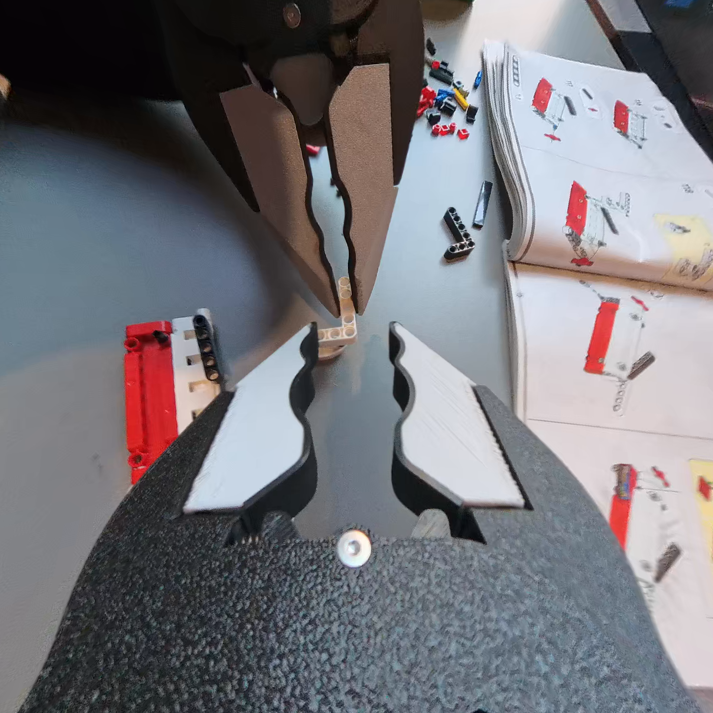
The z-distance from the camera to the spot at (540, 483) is 67 millimetres.
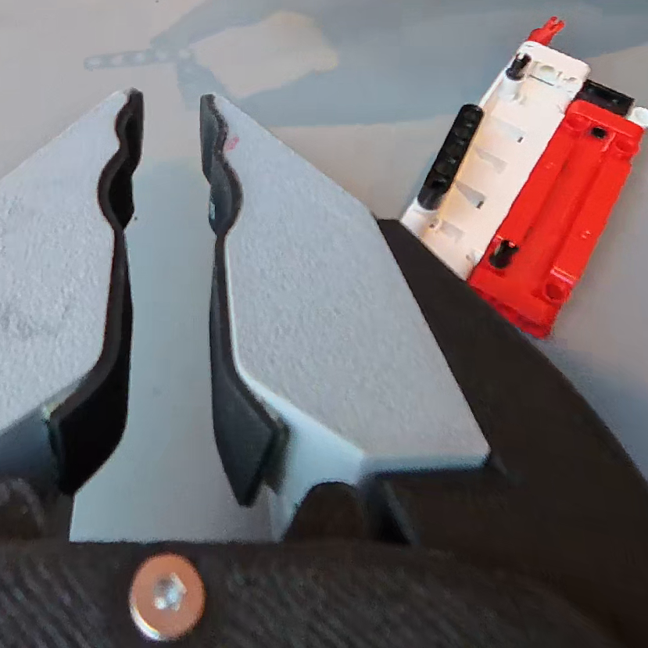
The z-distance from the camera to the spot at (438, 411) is 78 millimetres.
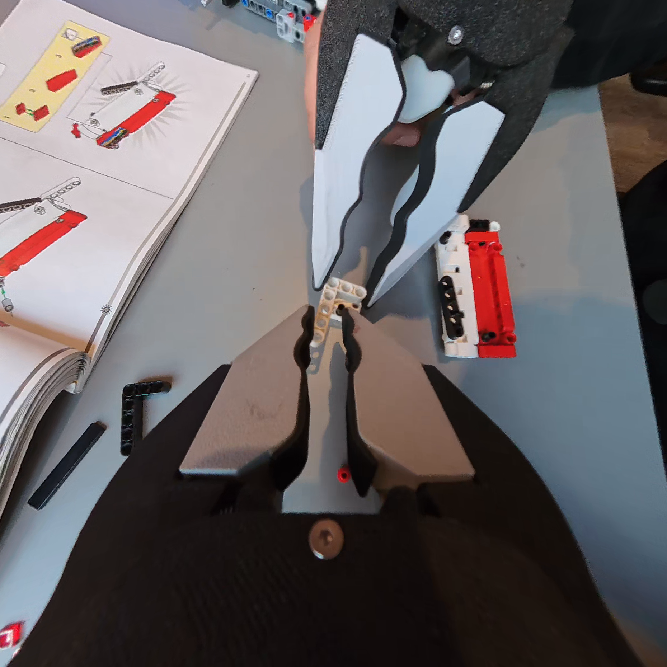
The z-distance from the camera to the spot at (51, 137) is 205 millimetres.
